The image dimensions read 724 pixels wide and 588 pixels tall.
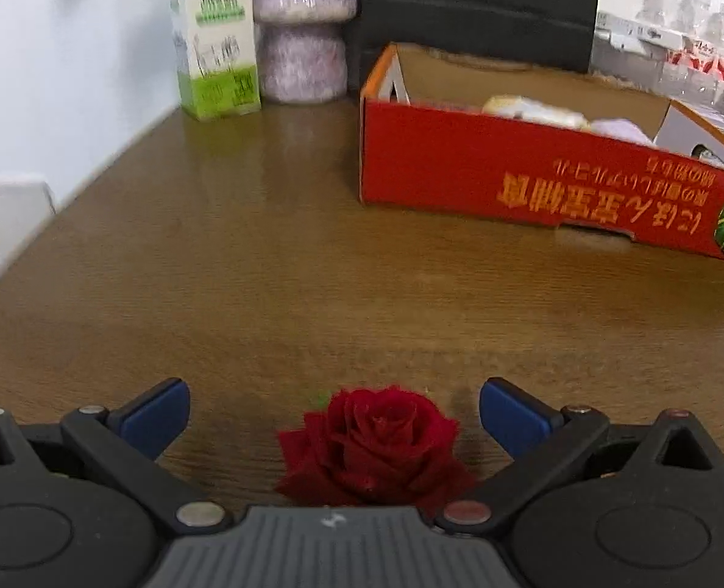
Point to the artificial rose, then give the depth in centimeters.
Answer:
(373, 446), 11.4 centimeters

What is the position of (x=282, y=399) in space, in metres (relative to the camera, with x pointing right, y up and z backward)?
(-0.030, -0.041, -0.172)

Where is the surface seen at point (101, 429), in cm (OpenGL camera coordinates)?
(-5.4, -2.9, -8.1)

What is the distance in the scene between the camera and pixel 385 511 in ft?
0.205

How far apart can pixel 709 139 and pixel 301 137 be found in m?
0.393

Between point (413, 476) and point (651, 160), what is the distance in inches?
9.41

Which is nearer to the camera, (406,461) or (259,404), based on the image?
(406,461)

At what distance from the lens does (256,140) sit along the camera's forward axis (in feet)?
1.230

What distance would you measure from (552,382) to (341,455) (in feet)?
0.354

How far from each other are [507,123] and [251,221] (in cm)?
16.3

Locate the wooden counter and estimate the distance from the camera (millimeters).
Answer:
(277, 278), 228 millimeters

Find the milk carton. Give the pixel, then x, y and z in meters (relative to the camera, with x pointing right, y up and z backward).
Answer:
(213,16), at (-0.141, 0.267, -0.363)

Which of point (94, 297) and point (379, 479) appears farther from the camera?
point (94, 297)

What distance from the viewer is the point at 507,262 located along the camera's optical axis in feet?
0.812

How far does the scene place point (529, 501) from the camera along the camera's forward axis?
6.6 cm

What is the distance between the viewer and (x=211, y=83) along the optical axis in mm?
405

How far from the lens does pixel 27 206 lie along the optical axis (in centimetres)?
68.2

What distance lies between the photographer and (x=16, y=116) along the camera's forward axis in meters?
0.573

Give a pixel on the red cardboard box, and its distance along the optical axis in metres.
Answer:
(551,181), 0.254 metres

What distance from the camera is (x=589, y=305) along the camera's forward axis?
0.221m

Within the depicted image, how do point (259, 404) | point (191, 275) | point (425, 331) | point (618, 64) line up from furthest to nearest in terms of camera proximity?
point (618, 64) → point (191, 275) → point (425, 331) → point (259, 404)
